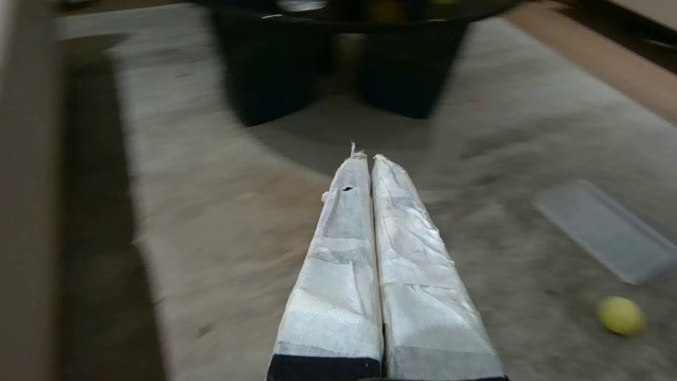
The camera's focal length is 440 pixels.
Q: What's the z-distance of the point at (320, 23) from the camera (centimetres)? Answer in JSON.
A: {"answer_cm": 73.3}
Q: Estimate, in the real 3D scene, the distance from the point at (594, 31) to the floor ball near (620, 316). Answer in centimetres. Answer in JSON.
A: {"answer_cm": 144.6}
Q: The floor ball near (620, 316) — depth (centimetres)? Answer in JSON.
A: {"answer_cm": 79.9}
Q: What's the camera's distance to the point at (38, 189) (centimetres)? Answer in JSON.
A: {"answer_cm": 67.5}
